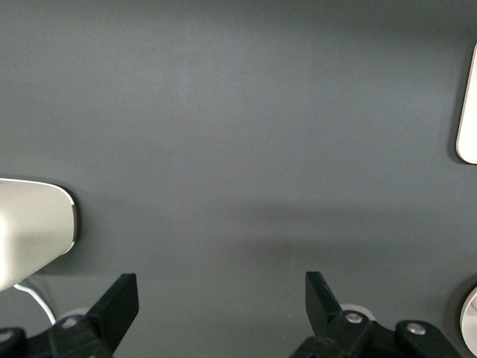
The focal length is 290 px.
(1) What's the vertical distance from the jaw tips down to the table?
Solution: 0.36 m
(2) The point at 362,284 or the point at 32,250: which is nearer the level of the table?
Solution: the point at 362,284
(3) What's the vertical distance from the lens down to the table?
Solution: 0.51 m
